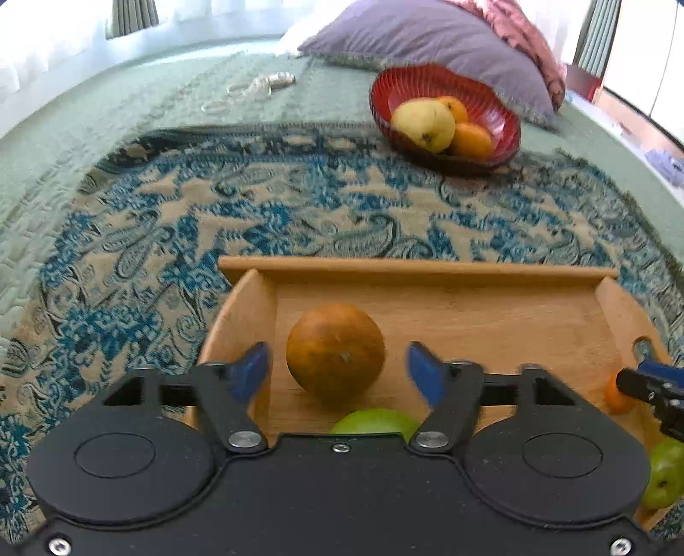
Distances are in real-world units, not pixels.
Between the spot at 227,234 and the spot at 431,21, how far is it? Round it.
approximately 75 cm
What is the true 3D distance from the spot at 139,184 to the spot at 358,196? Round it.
approximately 25 cm
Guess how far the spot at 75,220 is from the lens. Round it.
approximately 26 cm
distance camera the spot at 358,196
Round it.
approximately 30 cm
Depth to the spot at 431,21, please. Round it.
approximately 59 cm
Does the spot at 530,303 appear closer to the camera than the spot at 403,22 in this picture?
yes
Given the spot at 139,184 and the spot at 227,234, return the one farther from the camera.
the spot at 139,184
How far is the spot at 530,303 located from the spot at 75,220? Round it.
approximately 46 cm
